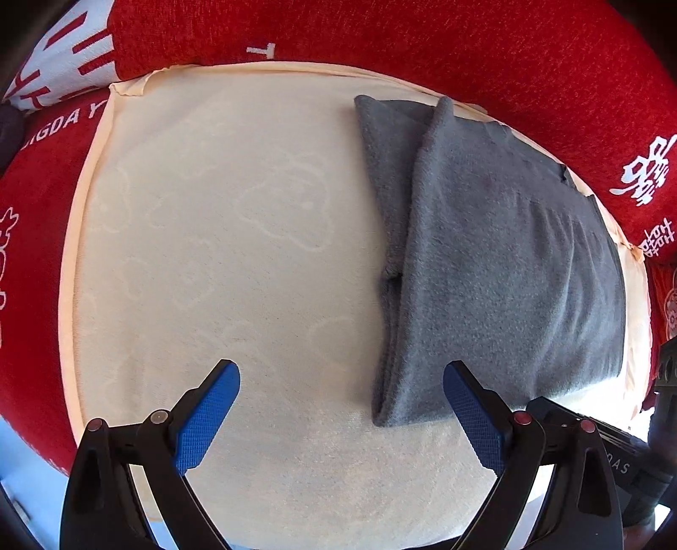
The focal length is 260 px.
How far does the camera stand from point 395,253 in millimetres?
175

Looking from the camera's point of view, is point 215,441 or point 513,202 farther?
point 513,202

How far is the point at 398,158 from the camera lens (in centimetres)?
18.9

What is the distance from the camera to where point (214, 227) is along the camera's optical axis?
0.167 m

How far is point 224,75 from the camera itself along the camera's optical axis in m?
0.190

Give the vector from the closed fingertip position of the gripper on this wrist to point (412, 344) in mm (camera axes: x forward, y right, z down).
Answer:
(29, 50, 2)

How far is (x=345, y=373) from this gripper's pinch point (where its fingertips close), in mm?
40

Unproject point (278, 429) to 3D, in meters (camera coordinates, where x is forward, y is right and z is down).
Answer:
(0.152, -0.036, 0.093)

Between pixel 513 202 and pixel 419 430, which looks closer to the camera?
pixel 419 430

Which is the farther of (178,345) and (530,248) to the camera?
(530,248)

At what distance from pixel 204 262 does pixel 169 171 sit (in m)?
0.088

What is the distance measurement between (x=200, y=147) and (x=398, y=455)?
283mm

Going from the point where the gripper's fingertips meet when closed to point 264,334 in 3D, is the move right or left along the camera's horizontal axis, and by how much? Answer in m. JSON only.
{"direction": "left", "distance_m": 0.044}

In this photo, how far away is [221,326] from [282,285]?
49 mm

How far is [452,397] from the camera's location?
9.0cm

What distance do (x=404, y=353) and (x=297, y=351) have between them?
0.222 ft

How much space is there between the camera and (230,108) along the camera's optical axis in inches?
7.25

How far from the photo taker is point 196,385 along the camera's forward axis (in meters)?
0.149

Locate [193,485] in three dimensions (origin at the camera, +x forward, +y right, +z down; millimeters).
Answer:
(134, -105, 149)

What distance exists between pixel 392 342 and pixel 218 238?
135mm

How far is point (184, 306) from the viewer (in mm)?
156

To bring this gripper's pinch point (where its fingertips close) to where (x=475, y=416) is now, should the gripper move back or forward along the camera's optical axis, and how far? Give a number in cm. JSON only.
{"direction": "back", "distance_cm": 6.0}

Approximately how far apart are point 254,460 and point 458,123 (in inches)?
13.47

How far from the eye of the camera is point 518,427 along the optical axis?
5.5 cm

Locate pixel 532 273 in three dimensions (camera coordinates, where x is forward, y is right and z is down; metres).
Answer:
(0.187, 0.177, -0.012)
